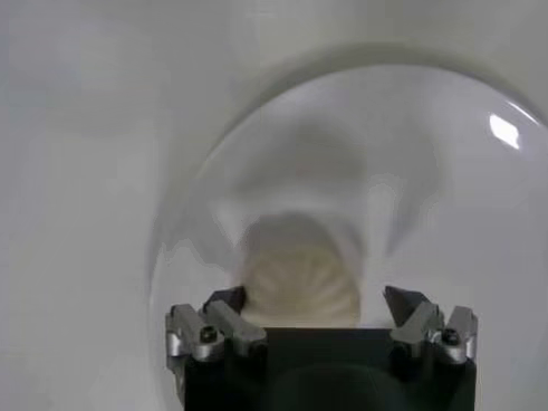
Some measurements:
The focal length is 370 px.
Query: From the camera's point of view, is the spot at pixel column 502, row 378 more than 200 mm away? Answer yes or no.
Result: Yes.
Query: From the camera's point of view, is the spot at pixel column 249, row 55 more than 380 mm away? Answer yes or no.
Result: No.
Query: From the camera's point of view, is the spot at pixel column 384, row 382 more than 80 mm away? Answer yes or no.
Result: Yes.
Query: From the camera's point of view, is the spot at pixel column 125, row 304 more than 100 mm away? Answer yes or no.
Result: Yes.
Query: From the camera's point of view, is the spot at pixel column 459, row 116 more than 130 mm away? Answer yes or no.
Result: Yes.
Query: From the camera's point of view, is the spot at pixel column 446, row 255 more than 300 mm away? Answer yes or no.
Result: No.
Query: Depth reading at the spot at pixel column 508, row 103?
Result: 233 mm.
